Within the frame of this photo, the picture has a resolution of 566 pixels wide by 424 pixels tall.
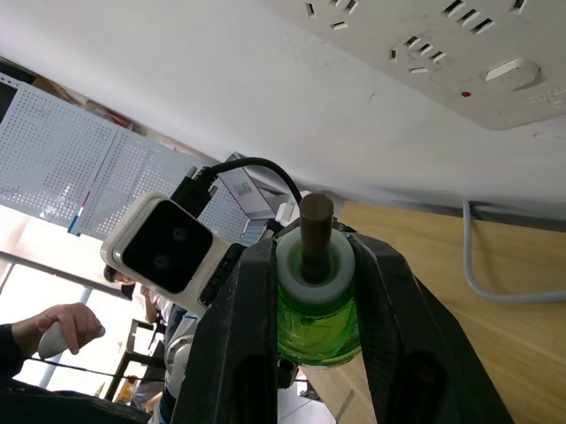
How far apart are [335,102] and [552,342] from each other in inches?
10.19

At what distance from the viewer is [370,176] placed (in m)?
0.512

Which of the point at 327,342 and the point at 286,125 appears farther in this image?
the point at 286,125

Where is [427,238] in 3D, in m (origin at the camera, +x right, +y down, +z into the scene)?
(0.176, 0.033, 0.416)

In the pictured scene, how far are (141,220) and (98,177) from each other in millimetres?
1101

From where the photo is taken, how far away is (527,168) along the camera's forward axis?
0.263 meters

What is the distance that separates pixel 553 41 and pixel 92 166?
4.054ft

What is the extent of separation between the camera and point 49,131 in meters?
1.059

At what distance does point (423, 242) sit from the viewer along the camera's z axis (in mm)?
420

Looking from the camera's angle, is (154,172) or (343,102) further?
(154,172)

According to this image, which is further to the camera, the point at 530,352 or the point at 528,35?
the point at 530,352

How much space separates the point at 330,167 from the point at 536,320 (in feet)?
1.187

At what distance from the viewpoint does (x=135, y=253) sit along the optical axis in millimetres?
178

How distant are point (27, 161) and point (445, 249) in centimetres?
120.9

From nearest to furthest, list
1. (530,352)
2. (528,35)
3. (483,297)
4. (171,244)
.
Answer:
(528,35) < (171,244) < (530,352) < (483,297)

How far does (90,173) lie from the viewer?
1.124 m

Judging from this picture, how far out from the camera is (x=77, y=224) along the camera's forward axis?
1.147 meters

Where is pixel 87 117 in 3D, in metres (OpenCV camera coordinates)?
(-0.616, -0.300, 1.081)

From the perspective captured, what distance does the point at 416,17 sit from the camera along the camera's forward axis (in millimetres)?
127

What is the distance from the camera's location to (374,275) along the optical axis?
0.077 m

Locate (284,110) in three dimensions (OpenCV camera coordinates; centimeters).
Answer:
(0.2, -11.1, 38.1)

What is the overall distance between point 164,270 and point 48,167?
114.1cm

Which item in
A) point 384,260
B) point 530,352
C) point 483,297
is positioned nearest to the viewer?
point 384,260
